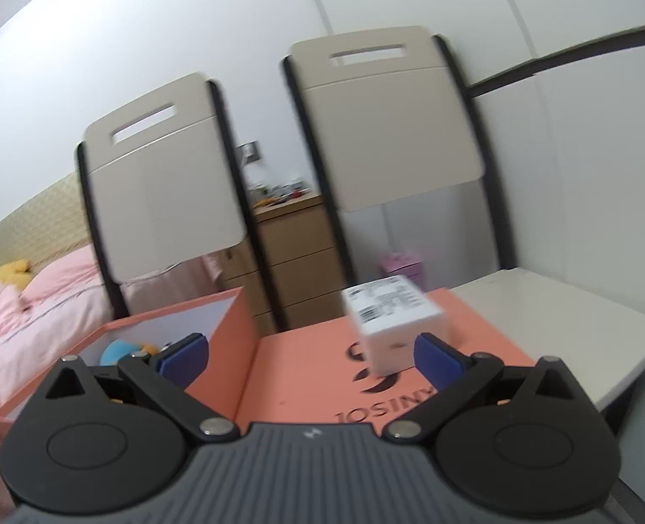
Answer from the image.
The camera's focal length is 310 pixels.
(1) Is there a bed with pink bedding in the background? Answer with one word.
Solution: Yes
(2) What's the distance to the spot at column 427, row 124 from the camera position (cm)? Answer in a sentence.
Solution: The spot at column 427, row 124 has a depth from the camera of 51.0cm.
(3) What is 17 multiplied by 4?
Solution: 17 multiplied by 4 is 68.
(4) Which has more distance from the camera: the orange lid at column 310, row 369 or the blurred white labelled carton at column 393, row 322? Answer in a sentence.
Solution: When the blurred white labelled carton at column 393, row 322 and the orange lid at column 310, row 369 are compared by camera distance, the farther is the orange lid.
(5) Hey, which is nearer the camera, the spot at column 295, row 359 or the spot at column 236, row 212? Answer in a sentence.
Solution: Between the spot at column 295, row 359 and the spot at column 236, row 212, the one more in the foreground is the spot at column 295, row 359.
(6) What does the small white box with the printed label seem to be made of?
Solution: It seems to be made of thin cardboard.
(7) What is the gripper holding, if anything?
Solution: The gripper isn't holding anything.
